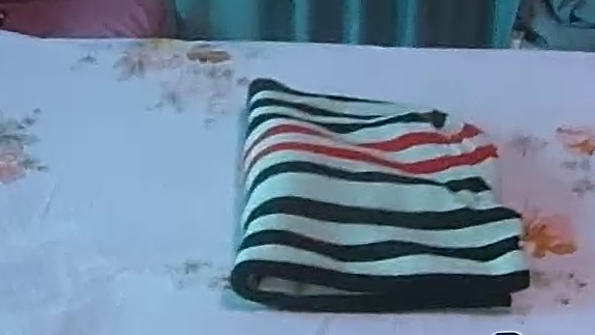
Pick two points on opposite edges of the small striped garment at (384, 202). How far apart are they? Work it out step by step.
Real span ≈ 24.2 cm
Edges: (237, 191), (519, 213)
Span in pixels = √((519 - 237)² + (213 - 191)²) = 283 px
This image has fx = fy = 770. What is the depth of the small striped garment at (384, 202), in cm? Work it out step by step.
Depth = focal length · real span / span in pixels = 770 · 24.2 / 283 = 65.8 cm
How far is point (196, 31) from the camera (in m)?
2.037
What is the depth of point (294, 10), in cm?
200.5
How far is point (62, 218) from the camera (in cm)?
66.2
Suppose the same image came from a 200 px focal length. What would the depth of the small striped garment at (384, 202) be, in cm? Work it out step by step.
Depth = focal length · real span / span in pixels = 200 · 24.2 / 283 = 17.1 cm
